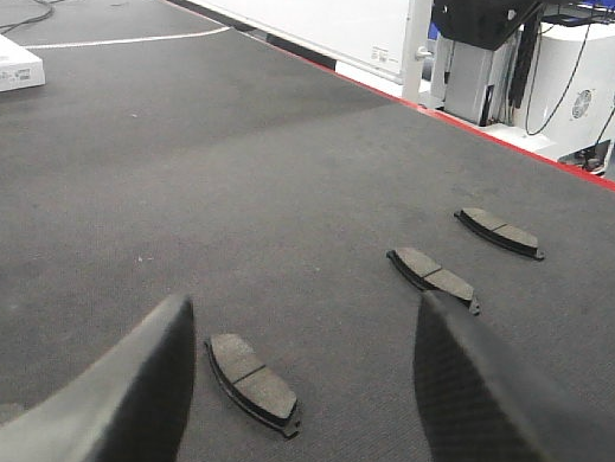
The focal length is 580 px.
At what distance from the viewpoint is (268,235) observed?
65.3 centimetres

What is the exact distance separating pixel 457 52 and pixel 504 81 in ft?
0.525

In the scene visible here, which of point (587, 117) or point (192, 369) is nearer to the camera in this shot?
point (192, 369)

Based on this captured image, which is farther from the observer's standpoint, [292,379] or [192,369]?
[292,379]

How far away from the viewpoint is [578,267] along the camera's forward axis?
2.090 ft

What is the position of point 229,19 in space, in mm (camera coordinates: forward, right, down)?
(1628, -223, -602)

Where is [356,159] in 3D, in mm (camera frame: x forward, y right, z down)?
(844, 71, -104)

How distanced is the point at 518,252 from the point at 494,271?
53 millimetres

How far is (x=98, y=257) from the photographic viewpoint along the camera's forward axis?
596mm

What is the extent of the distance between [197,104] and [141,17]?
722mm

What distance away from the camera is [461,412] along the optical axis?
10.2cm

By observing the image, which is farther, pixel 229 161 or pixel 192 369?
pixel 229 161

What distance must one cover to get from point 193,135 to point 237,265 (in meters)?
0.353

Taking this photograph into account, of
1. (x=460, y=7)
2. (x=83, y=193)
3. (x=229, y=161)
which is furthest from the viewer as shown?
(x=460, y=7)

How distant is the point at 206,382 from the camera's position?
465 mm

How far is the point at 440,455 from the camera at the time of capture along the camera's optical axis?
0.374ft

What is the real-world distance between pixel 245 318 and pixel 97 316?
0.420 feet

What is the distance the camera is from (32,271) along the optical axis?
0.569 m

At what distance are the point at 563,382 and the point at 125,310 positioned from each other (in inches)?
14.87

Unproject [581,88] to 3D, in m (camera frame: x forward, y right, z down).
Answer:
(1.674, 0.791, -0.413)

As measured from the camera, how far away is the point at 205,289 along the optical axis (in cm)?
56.3

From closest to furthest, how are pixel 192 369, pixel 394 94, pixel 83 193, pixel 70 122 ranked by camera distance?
pixel 192 369 < pixel 83 193 < pixel 70 122 < pixel 394 94

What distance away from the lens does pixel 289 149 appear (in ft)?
2.820
